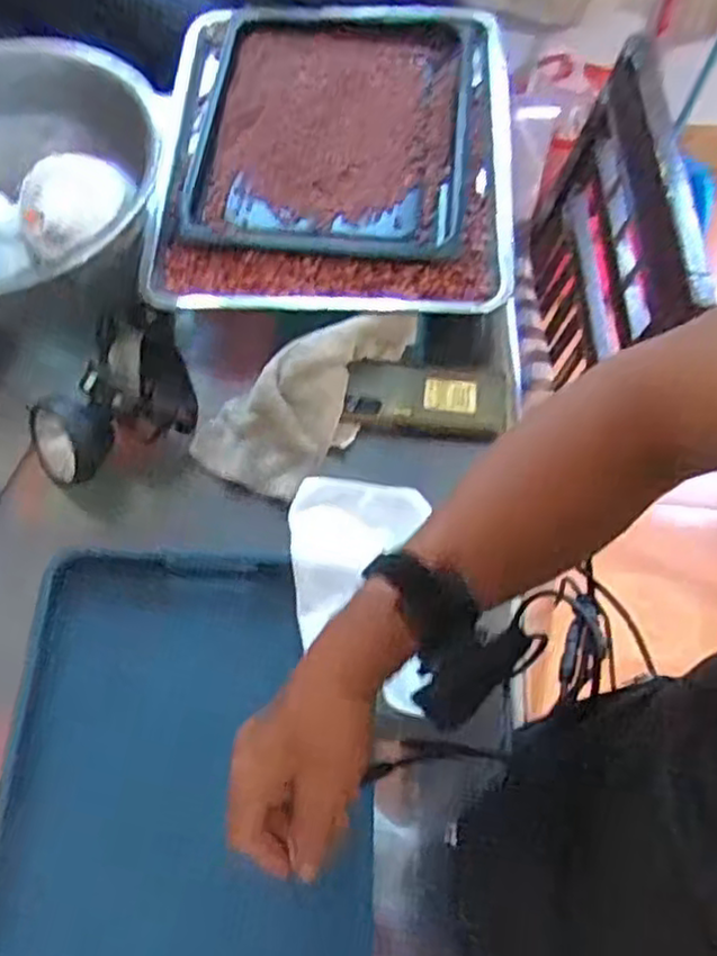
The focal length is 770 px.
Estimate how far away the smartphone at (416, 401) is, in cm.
73.5
